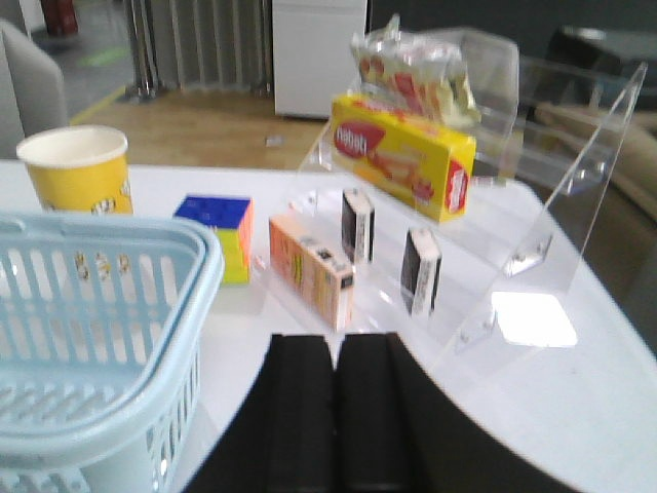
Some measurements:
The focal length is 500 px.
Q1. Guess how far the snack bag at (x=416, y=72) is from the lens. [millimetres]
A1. roughly 510mm

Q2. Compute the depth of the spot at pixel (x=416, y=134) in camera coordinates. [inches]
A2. roughly 19.6in

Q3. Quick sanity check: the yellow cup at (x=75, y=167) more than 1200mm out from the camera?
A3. no

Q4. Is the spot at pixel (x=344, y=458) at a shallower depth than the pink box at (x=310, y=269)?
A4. yes

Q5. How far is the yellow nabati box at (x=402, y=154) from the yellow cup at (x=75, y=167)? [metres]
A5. roughly 0.354m

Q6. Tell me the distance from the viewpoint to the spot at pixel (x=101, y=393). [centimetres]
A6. roughly 49.5cm

